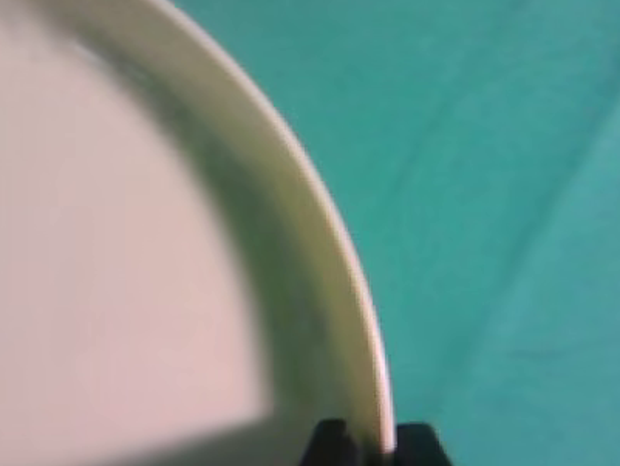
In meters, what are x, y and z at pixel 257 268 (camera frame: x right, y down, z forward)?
(-0.009, 0.006, 0.133)

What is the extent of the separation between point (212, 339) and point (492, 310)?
0.193 feet

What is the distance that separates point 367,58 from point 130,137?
50mm

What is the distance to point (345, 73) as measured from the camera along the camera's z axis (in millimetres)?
152

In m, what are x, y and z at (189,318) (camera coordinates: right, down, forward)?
(-0.020, 0.014, 0.130)

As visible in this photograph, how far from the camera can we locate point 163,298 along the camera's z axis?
130 millimetres

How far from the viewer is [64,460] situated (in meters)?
0.127

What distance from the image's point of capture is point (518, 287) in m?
0.154

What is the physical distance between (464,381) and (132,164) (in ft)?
0.254

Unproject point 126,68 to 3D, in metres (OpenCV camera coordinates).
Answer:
(-0.031, -0.028, 0.133)

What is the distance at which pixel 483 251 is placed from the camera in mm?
153

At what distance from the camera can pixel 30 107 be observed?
0.427 feet

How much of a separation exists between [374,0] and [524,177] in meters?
0.047

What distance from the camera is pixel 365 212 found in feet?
0.495

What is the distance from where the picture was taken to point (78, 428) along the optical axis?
0.128 m

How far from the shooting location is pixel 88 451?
0.419 ft

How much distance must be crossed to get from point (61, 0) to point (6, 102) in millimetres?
19

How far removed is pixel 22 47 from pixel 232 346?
60 millimetres
